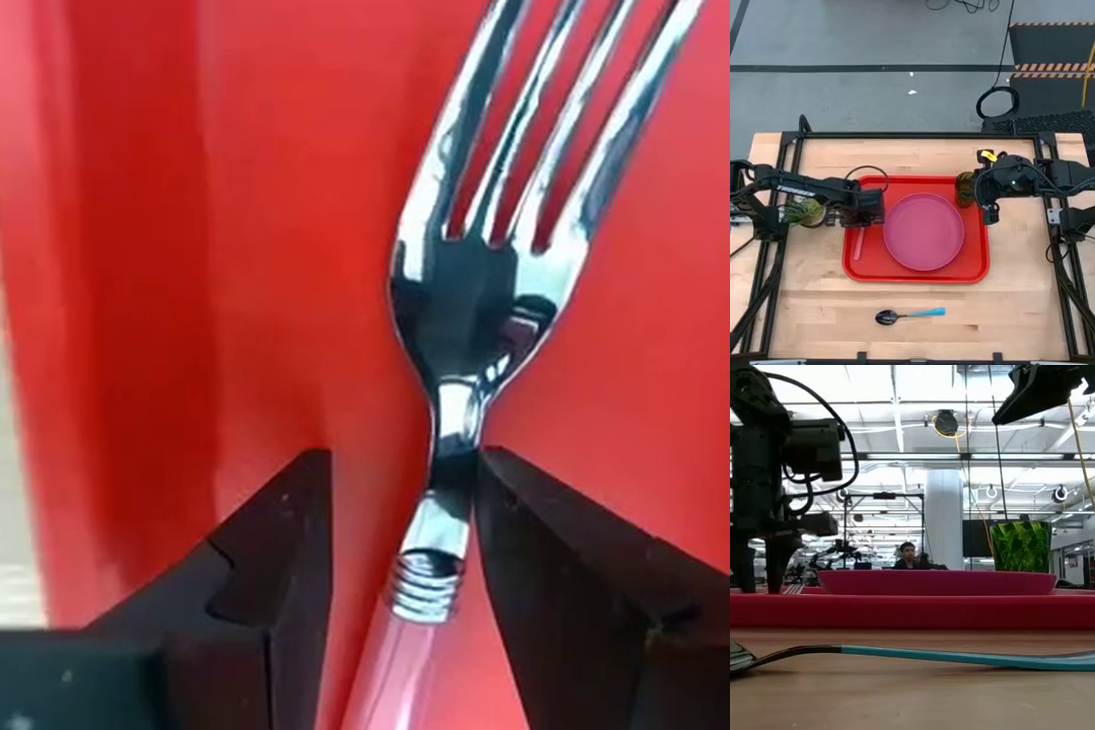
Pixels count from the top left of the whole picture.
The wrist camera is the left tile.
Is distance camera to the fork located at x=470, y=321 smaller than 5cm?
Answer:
No.
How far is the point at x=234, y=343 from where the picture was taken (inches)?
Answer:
4.1in.
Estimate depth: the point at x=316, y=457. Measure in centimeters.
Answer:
10.1cm.
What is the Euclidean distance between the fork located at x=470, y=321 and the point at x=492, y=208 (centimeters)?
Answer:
1.6cm.
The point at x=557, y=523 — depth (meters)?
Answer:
0.078m.
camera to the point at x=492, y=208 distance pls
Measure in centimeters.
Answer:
9.9cm.
